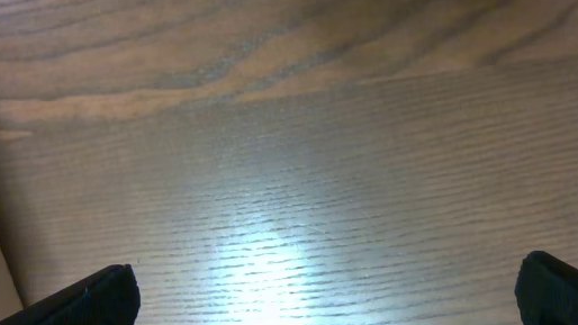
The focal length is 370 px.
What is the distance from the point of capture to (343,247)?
0.22 metres

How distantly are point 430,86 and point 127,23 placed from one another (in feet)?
0.60

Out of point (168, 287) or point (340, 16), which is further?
point (168, 287)

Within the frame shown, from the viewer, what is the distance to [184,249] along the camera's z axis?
244 millimetres

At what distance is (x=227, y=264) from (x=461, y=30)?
19.7 centimetres

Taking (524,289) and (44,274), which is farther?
(44,274)

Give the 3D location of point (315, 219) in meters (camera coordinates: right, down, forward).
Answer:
(0.017, 0.035, 0.223)

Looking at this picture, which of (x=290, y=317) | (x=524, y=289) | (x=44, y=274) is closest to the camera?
(x=524, y=289)

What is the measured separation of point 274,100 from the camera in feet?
0.71

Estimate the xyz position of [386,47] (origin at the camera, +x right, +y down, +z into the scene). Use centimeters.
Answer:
(5.4, -6.4, 19.8)

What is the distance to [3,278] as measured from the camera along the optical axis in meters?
0.27

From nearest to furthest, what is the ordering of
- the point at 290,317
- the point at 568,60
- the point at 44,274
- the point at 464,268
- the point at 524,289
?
the point at 524,289 < the point at 568,60 < the point at 464,268 < the point at 290,317 < the point at 44,274

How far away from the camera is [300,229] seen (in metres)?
0.23

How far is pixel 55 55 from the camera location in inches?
9.40

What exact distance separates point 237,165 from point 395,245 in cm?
10.7

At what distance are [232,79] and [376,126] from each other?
8.9 centimetres

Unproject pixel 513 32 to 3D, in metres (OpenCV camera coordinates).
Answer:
(0.119, -0.069, 0.184)

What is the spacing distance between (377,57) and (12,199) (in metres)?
0.26

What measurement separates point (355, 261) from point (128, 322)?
0.15 meters

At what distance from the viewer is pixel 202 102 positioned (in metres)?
0.23

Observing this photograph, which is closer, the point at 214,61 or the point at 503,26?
the point at 503,26

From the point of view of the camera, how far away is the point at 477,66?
0.19m

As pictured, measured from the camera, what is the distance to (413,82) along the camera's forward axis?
19.8 centimetres
